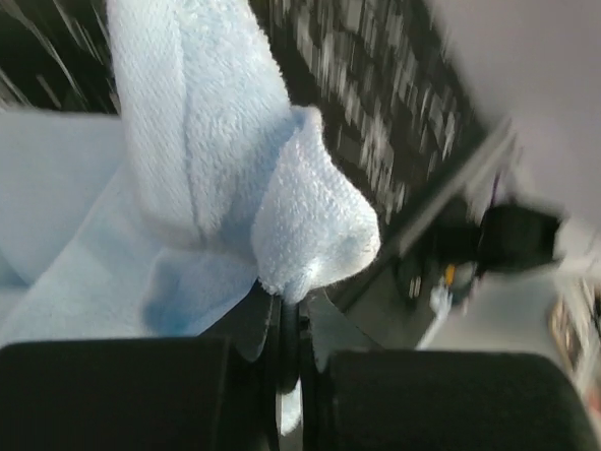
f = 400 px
Looking through the camera, the spot at pixel (23, 41) is about 28.7cm away.
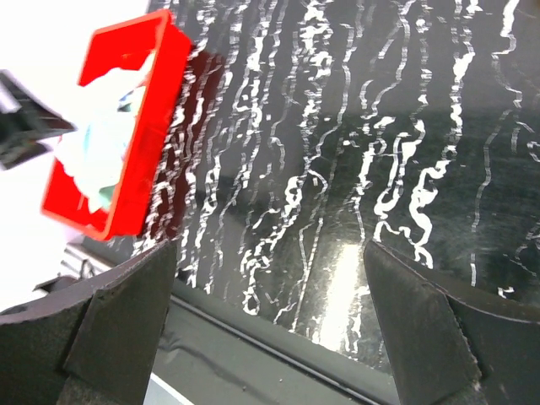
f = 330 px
Looking through the camera, the spot at pixel (324, 321) is about 40.6cm away.
